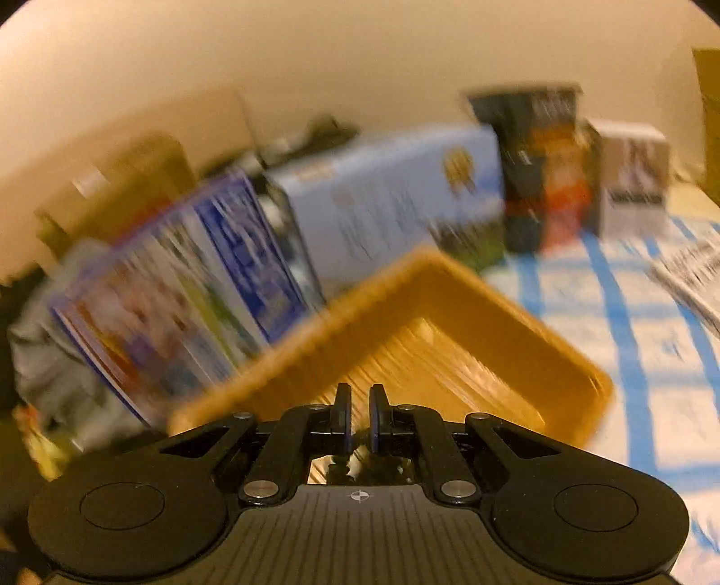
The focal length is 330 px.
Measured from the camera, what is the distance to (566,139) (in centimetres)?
37.1

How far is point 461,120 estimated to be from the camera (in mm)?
942

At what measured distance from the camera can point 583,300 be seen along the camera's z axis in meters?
0.355

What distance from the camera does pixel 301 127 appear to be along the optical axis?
1.164 meters

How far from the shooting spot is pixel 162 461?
0.059m

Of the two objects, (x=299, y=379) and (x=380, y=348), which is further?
(x=380, y=348)

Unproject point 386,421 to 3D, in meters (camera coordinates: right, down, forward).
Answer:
(0.008, 0.033, 0.096)

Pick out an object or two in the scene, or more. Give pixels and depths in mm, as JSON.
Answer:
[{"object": "tray", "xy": [450, 288], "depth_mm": 295}]

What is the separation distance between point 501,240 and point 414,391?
0.899 ft

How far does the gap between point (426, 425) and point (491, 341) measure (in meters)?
0.222

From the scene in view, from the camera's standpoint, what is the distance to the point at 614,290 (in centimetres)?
34.7

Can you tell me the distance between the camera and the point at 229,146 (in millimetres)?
1150

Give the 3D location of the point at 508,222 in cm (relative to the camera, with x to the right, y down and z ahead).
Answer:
(21.6, -12.8, 44.1)

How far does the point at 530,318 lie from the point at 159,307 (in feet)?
1.140

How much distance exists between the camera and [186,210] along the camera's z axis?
317mm

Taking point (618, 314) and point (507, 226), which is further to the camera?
point (507, 226)

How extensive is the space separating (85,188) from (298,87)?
86.7 cm

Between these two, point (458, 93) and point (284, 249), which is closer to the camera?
point (284, 249)
